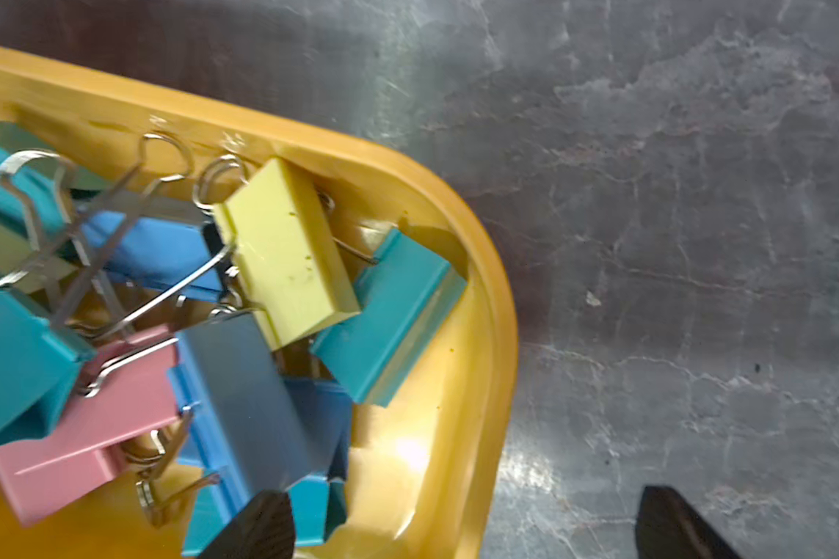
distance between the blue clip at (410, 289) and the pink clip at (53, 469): 14 centimeters
